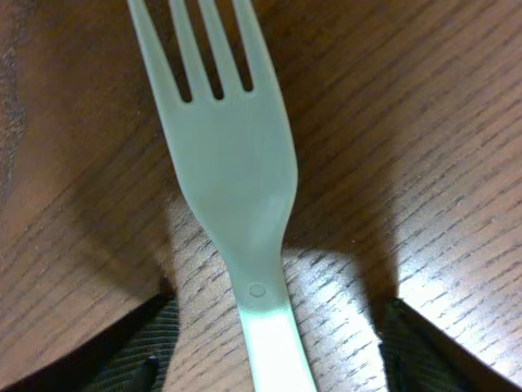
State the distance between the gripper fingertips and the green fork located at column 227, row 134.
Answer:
approx. 0.053 m
